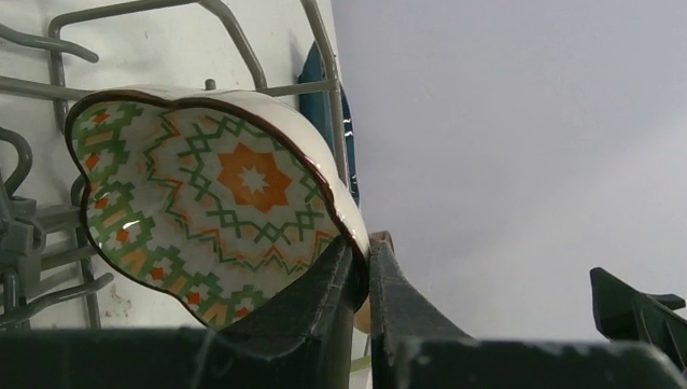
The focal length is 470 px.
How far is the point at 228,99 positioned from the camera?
0.447 ft

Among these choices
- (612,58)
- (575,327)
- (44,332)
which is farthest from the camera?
(575,327)

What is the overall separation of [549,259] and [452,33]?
17.15 inches

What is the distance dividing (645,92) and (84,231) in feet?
2.68

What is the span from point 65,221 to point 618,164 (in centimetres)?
81.8

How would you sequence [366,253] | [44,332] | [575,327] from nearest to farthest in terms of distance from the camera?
1. [44,332]
2. [366,253]
3. [575,327]

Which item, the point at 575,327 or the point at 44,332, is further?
the point at 575,327

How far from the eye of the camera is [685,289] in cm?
81.0

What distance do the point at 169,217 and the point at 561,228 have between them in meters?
0.78

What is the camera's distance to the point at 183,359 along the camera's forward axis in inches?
1.37

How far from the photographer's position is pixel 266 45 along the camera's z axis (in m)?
0.40

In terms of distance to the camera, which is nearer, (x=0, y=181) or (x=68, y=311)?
(x=0, y=181)

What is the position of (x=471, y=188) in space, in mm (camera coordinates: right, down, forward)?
(225, -11, 805)

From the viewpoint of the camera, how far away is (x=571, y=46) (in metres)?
0.71

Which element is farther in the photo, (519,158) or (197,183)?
(519,158)

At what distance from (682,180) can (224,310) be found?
2.801 feet

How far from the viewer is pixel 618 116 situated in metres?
0.73

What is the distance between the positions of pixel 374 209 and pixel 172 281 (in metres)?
0.68

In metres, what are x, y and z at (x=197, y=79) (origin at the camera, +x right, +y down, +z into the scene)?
(-0.085, -0.068, 0.280)

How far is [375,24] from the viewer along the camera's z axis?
2.437ft

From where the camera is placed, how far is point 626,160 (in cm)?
75.2

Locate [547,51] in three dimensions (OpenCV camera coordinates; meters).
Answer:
(0.325, -0.228, 0.718)

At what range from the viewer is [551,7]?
69.7 centimetres
